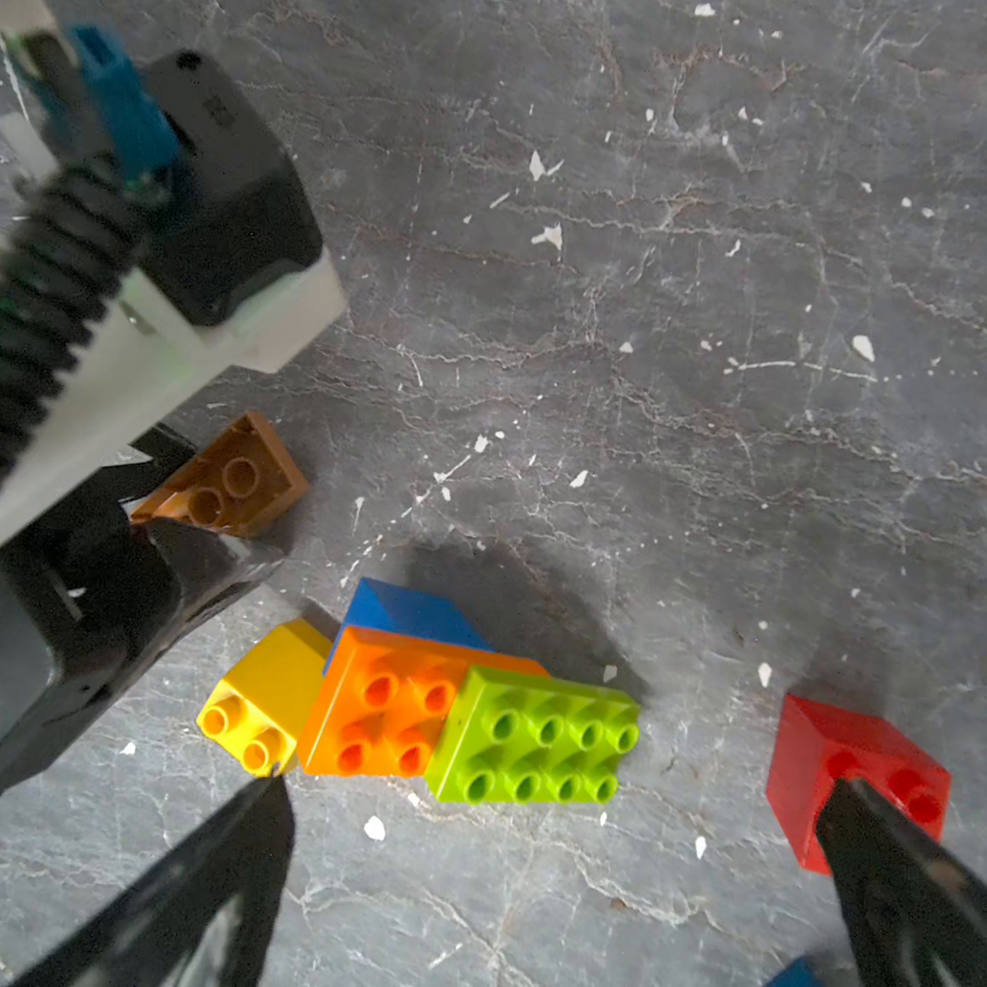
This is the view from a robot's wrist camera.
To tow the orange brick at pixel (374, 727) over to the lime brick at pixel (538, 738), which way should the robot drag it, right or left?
right
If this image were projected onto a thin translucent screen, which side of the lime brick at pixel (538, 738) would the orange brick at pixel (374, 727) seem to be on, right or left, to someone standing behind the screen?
right
